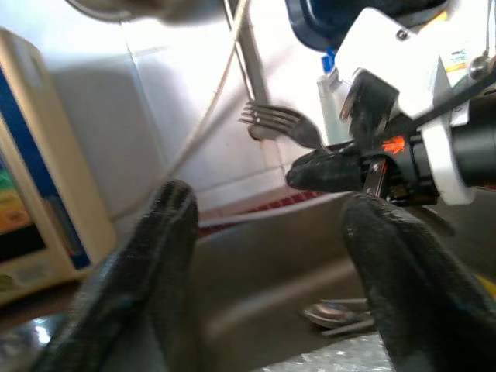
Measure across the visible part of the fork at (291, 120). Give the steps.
True size: about 3.8 cm
Opposite edges: (286, 134), (295, 111)
Size in the image = sqrt((295 - 286)^2 + (134 - 111)^2) = 25 px
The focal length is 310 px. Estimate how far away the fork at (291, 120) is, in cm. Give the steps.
Depth = focal length * true size / size in the image = 310 * 3.8 / 25 = 47.1 cm
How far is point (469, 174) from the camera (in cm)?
15.5
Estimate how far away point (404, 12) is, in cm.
50.3
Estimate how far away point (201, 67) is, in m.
0.510
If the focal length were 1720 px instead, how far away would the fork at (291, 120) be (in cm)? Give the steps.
Depth = focal length * true size / size in the image = 1720 * 3.8 / 25 = 261.4 cm
